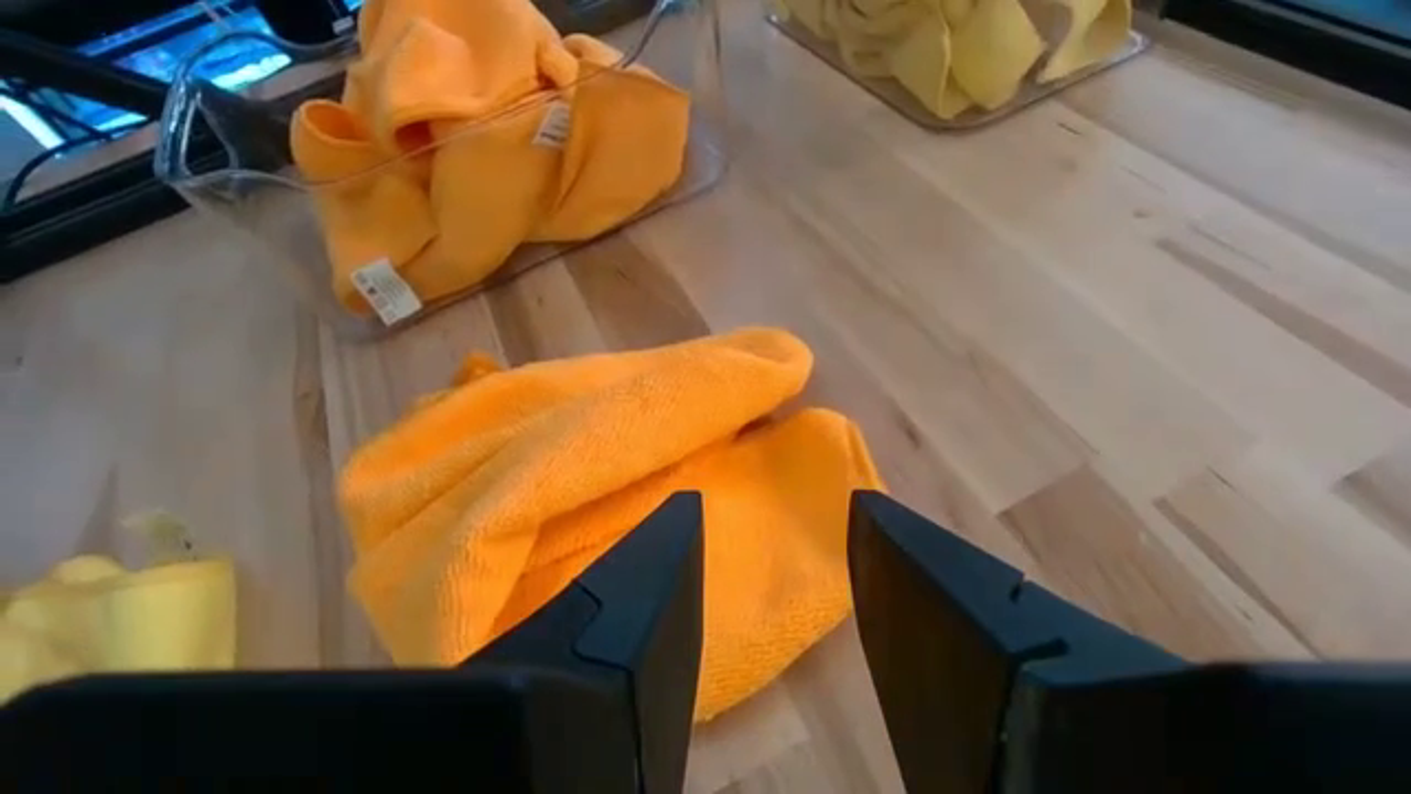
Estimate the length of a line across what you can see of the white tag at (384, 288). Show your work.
Actual span ≈ 3.0 cm
Endpoints: (367, 267), (407, 317)
Apparent span = √((407 - 367)² + (317 - 267)²) = 64 px
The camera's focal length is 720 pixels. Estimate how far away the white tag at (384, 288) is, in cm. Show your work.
Depth = focal length × actual span / apparent span = 720 × 3.0 / 64 = 33.8 cm
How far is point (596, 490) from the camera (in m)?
0.230
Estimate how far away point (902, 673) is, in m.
0.083
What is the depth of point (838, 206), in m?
0.359
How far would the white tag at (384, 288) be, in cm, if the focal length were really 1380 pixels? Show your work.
Depth = focal length × actual span / apparent span = 1380 × 3.0 / 64 = 64.7 cm
